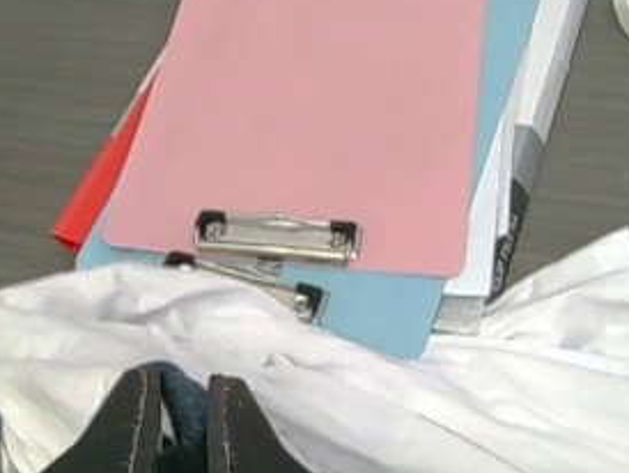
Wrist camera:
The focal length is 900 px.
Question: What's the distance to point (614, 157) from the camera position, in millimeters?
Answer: About 578mm.

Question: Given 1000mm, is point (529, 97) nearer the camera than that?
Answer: yes

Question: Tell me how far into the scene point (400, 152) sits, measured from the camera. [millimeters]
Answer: Depth: 570mm.

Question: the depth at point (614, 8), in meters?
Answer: Close to 0.652m.

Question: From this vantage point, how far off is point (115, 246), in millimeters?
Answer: Depth: 545mm.

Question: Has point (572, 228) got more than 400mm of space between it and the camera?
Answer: yes

